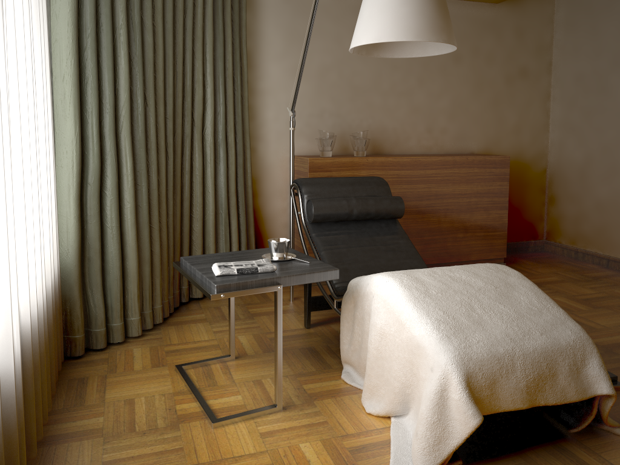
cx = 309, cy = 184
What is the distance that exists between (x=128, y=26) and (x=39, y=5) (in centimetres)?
66

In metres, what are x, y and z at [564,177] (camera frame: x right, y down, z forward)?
(2.24, -0.06, 4.70)

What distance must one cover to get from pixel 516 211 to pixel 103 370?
3.73 metres

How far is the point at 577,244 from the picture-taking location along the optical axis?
4.59 meters

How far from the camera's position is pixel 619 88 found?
415 cm

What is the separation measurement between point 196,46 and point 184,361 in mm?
1817

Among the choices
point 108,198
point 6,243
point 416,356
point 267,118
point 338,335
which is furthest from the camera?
point 267,118

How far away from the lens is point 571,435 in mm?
1887

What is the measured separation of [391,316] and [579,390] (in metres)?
0.65

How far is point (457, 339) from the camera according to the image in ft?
5.71

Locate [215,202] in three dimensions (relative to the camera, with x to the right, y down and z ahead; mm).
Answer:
(-617, 118, 3481)

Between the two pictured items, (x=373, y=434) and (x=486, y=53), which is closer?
(x=373, y=434)

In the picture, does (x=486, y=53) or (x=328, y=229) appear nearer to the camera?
(x=328, y=229)

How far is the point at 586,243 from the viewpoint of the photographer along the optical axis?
449 cm

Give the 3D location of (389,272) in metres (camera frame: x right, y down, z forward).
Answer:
(0.31, 0.35, 2.13)

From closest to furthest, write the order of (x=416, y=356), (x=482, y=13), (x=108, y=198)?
(x=416, y=356), (x=108, y=198), (x=482, y=13)

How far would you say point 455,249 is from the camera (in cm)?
410

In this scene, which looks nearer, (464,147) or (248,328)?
(248,328)

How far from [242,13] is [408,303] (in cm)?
248

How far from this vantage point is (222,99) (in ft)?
11.3

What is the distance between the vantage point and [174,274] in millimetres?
3192

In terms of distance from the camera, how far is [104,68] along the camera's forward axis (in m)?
2.54

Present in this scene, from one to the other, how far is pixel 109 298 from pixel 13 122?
1308 millimetres
